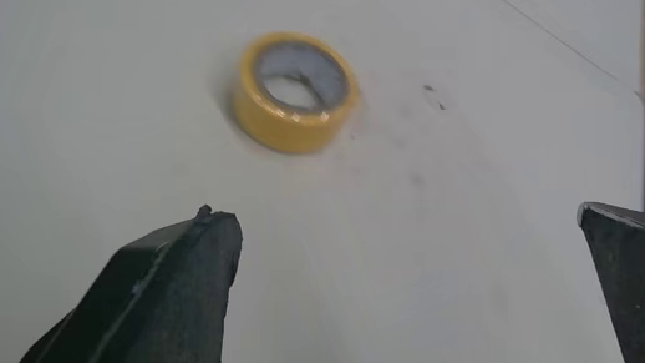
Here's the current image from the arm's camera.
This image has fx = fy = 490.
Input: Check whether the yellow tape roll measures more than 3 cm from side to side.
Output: Yep
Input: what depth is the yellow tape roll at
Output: Roughly 17.6 cm
